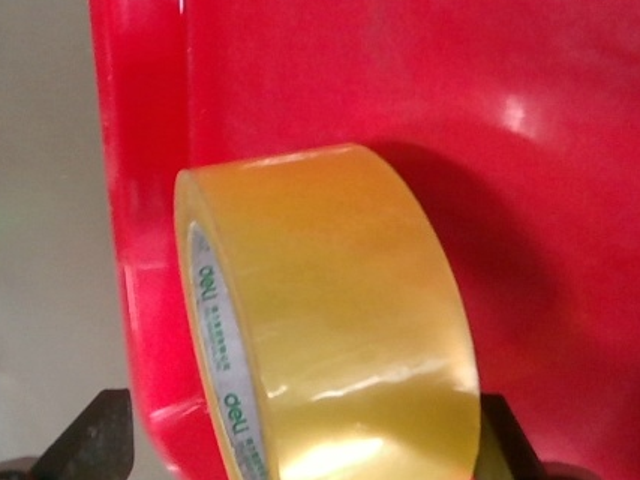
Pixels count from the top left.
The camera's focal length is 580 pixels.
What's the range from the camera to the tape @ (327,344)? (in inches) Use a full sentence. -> The distance between the lens and the tape @ (327,344) is 4.8 inches.
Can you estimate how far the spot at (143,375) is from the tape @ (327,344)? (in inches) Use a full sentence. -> The tape @ (327,344) and the spot at (143,375) sit about 8.8 inches from each other.
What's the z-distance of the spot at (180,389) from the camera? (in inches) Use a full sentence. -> Seen from the camera, the spot at (180,389) lies at a depth of 13.0 inches.
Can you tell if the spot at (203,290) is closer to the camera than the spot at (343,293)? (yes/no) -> No
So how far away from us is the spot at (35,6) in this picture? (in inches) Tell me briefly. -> The spot at (35,6) sits 12.6 inches from the camera.
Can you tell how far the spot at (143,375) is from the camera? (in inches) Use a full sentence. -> The spot at (143,375) appears at a camera distance of 12.4 inches.
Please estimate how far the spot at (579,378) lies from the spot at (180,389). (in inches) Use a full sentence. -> The vector from the spot at (579,378) to the spot at (180,389) has a length of 9.0 inches.
